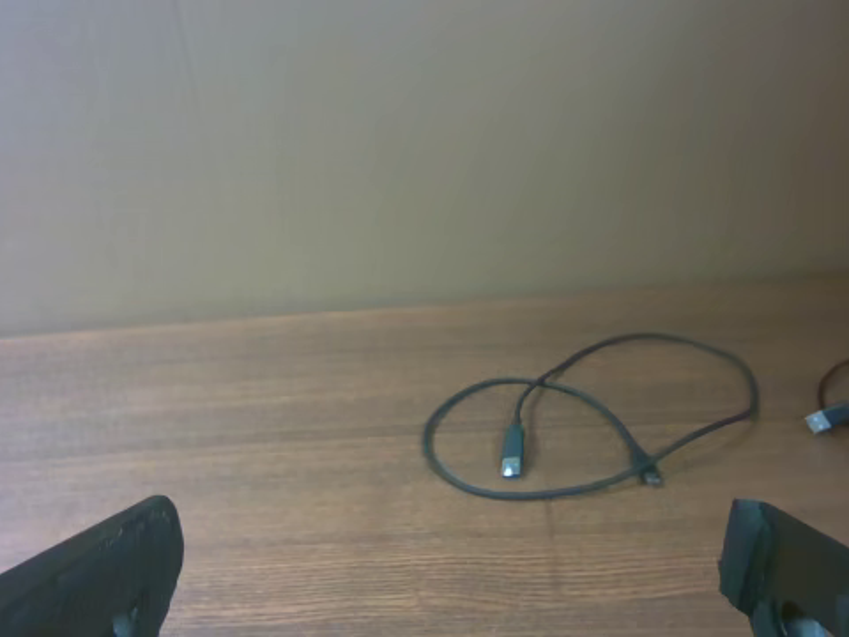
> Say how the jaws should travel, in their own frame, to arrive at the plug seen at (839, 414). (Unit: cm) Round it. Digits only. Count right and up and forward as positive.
26, -15, 26
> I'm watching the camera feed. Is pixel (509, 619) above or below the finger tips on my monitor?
Below.
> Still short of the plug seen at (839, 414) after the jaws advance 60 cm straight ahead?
No.
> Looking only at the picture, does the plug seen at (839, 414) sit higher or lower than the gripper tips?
Higher.
